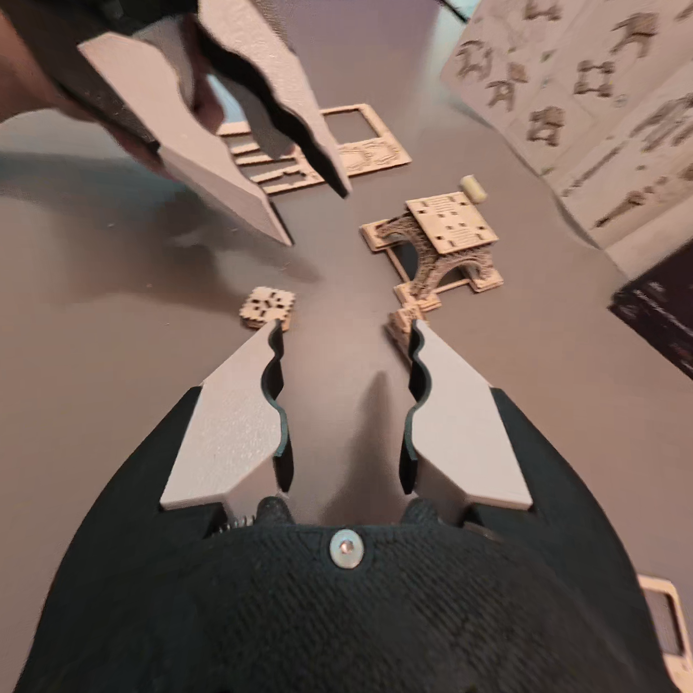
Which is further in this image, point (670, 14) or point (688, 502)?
point (670, 14)

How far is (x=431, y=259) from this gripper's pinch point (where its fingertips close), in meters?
0.081

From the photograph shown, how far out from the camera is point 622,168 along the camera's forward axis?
237 mm

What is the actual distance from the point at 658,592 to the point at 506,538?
0.195 meters

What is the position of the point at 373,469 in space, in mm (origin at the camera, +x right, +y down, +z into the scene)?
(15, 68, 161)

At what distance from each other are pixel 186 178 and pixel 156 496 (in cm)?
13.0

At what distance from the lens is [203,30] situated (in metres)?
0.124

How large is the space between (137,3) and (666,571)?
1.233ft

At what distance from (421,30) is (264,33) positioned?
390 mm

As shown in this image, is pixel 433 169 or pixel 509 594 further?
pixel 433 169

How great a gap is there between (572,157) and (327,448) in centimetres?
33.2

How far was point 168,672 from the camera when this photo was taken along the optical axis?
0.124 feet

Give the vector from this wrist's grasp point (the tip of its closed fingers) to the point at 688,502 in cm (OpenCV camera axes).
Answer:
(20.8, 11.0, 2.4)

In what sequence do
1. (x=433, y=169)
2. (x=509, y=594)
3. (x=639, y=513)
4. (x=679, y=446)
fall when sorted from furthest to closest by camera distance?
1. (x=433, y=169)
2. (x=679, y=446)
3. (x=639, y=513)
4. (x=509, y=594)

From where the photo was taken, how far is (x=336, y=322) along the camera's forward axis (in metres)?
0.194

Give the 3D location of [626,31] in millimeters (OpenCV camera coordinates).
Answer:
(214, -241, 222)

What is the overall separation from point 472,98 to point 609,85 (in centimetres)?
11.5

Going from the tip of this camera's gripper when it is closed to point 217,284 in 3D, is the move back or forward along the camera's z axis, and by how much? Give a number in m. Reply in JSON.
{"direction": "forward", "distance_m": 0.040}

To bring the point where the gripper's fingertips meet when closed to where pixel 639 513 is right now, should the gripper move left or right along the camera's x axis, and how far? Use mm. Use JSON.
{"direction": "right", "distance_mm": 172}

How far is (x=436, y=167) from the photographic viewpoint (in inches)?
10.75

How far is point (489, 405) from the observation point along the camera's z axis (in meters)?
0.084

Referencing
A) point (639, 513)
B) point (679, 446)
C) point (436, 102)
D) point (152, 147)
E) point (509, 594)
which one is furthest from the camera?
point (436, 102)

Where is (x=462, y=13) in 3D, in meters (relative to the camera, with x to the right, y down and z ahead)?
(0.167, -0.477, 0.417)

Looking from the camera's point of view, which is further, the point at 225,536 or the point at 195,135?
the point at 195,135

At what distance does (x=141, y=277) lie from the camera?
187 millimetres

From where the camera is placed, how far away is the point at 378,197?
0.810ft

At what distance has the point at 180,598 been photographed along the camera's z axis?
0.144 ft
